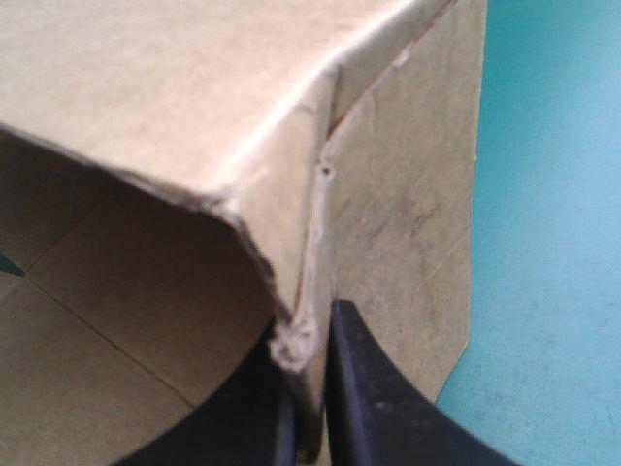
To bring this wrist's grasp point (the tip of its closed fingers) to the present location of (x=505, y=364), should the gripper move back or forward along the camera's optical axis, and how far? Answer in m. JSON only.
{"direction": "forward", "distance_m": 0.101}

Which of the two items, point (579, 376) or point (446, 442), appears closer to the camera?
point (446, 442)

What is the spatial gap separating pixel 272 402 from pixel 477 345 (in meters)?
0.182

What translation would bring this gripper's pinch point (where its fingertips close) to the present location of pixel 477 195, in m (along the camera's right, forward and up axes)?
(0.098, 0.162, 0.041)

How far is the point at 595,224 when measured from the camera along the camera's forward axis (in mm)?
254

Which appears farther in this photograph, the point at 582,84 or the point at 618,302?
the point at 582,84

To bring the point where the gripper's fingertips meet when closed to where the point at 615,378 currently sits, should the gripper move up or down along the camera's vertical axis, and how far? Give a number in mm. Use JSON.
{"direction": "down", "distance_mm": 40}

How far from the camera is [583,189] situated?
26.8 cm

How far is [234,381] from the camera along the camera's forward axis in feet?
0.270

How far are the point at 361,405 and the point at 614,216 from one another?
0.776 feet

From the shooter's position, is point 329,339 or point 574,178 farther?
point 574,178

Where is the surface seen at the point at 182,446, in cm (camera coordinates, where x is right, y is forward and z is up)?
(-1.6, 6.2, -3.0)

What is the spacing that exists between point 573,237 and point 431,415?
0.216m

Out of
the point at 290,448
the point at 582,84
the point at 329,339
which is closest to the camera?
the point at 290,448

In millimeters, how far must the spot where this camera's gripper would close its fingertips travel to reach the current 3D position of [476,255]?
165

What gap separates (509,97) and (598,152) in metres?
0.071

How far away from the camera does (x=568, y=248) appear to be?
0.250 meters

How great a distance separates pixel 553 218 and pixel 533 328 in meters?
0.066

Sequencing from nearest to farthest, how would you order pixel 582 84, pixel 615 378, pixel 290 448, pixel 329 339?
1. pixel 290 448
2. pixel 329 339
3. pixel 615 378
4. pixel 582 84

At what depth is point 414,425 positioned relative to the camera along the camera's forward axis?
0.228 ft

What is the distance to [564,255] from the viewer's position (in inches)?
9.76

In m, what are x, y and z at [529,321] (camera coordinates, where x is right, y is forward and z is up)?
(0.105, 0.232, -0.053)

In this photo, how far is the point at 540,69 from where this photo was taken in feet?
1.102

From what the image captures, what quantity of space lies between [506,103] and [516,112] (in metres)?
0.011

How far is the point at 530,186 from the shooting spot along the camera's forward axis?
0.915 feet

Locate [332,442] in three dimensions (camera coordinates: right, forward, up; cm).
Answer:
(0.5, 9.7, -4.7)

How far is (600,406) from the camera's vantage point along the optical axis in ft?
0.667
